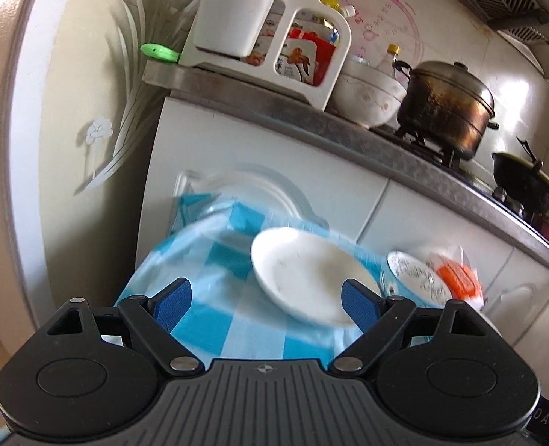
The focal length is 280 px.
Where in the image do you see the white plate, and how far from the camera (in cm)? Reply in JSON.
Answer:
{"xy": [314, 277], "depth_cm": 35.7}

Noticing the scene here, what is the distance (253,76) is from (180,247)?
0.26 meters

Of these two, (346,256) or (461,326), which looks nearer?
(461,326)

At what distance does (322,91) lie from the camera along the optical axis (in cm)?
36.5

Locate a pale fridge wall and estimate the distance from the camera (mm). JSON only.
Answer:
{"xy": [77, 127], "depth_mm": 315}

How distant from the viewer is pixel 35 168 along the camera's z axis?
22.0 centimetres

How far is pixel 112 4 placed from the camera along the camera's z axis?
240 millimetres

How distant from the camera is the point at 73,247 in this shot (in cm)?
40.6

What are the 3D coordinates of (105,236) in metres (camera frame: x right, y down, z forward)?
(-0.354, 0.030, 0.508)

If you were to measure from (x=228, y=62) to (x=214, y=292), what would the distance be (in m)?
0.31

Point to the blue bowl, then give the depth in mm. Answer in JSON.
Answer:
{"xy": [415, 277], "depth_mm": 389}

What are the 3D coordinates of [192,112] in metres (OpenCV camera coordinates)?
(-0.126, -0.169, 0.392)

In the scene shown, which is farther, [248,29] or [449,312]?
[248,29]

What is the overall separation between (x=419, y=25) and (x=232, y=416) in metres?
1.08

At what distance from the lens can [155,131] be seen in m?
0.52

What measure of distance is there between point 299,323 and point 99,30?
45.0 cm

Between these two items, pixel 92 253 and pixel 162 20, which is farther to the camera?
pixel 92 253

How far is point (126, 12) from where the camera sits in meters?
0.27

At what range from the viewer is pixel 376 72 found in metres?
0.34

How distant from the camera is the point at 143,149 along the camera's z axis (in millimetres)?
519
